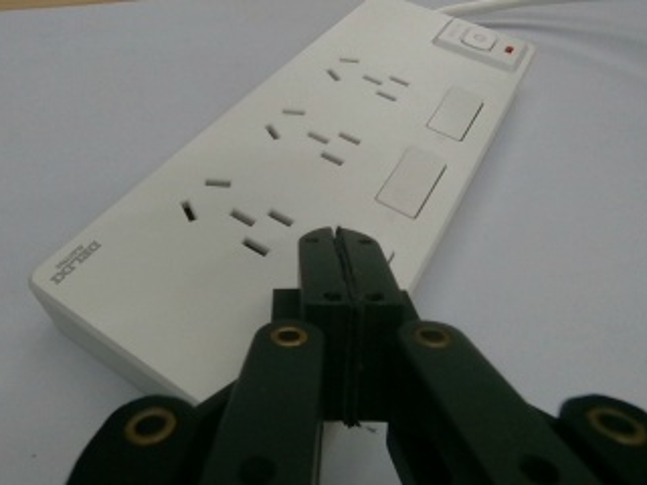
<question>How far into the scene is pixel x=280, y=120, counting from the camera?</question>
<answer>157 mm</answer>
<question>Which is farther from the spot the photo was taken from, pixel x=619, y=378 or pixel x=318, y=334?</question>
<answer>pixel x=619, y=378</answer>
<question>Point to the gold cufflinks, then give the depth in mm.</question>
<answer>no gold cufflinks visible</answer>
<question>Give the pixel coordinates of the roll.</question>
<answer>can't see any roll</answer>
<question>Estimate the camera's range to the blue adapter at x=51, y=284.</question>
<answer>not visible</answer>
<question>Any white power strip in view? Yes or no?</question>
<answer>yes</answer>
